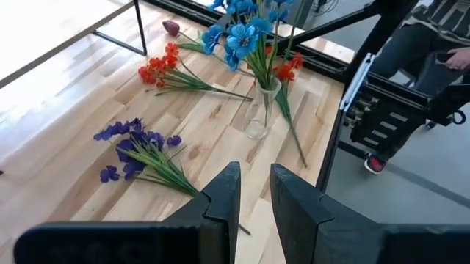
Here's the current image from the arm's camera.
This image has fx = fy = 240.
<question>In its own camera frame, must the tool tip rise or drop to point straight at the blue flower at 242,39?</question>
<answer>up</answer>
<question>In the approach direction, what's the distance between the fingertips and the blue flower at 242,39? A rough figure will do. Say it as you would aloud.</question>
<answer>ten inches</answer>
